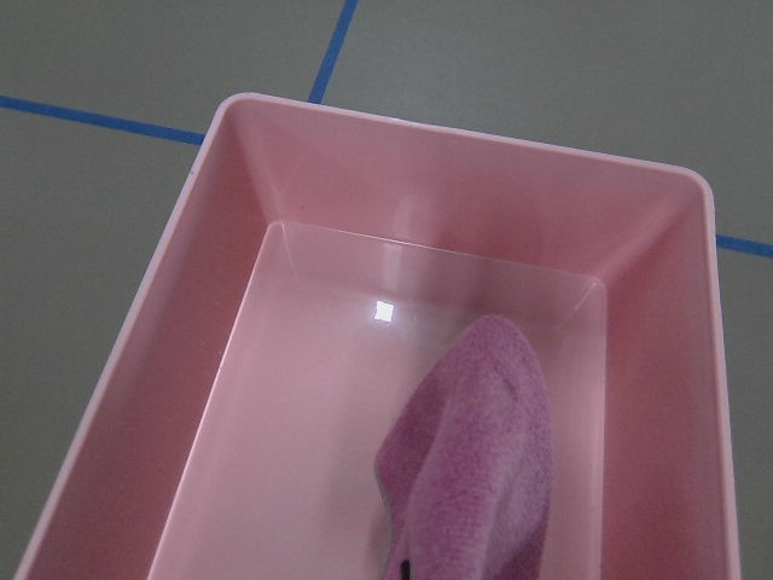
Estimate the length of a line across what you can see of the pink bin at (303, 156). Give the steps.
Real span ≈ 24.9 cm
Edges: (118, 337), (721, 337)
Apparent span = 721 − 118 = 603 px
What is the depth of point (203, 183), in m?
0.268
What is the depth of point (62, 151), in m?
0.384
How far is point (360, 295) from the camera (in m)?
0.341
